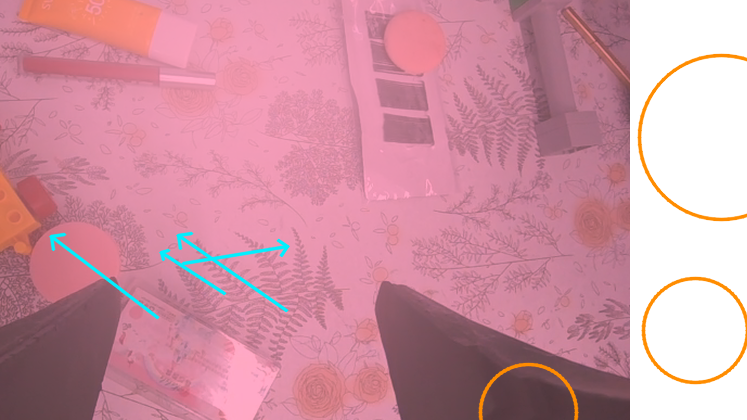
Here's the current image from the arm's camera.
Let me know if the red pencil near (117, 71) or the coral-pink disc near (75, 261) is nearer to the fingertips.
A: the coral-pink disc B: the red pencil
A
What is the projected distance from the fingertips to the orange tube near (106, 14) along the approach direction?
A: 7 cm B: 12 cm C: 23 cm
C
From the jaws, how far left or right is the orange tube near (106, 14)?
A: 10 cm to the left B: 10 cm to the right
A
